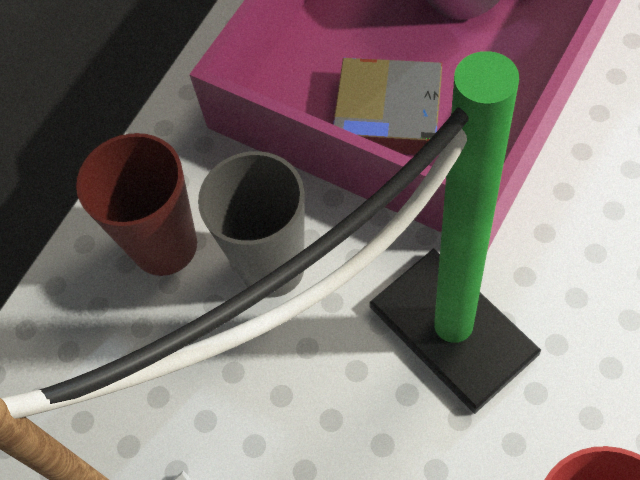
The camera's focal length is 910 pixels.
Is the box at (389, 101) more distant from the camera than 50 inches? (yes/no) No
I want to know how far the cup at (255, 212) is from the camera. 27 inches
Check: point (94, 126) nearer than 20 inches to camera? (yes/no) No
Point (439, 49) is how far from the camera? 31 inches
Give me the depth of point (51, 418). 27 inches
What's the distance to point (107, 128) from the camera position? 40 inches
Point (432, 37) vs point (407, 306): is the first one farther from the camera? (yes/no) Yes
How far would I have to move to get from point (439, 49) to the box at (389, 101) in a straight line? 3 inches
